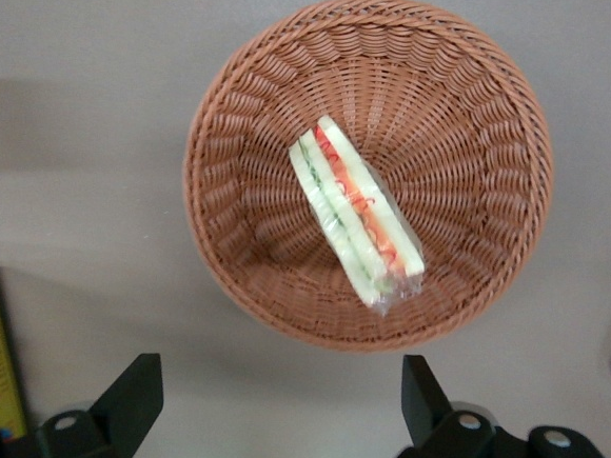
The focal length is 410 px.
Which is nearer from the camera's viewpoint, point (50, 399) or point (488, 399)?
point (488, 399)

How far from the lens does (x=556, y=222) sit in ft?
1.23

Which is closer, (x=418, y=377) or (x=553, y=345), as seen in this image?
(x=418, y=377)

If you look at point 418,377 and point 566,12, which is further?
point 566,12

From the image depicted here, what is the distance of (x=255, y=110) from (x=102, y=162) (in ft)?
0.54

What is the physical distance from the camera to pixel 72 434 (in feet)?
0.33

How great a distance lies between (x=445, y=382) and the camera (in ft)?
1.48

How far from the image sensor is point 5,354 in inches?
18.66

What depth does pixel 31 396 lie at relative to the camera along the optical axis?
514 millimetres

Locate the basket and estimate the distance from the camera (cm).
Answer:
(239, 128), 35.0 cm

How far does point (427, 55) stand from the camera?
1.013 ft

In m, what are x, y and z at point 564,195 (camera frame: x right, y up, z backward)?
(0.236, 0.031, -0.365)

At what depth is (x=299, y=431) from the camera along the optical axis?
0.49 metres

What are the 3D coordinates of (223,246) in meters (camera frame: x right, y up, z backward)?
(-0.073, -0.016, -0.369)

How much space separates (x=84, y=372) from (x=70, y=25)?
0.38 m

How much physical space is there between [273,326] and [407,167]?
0.618 ft

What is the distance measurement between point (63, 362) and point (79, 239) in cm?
16.8

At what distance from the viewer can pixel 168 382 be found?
1.596ft
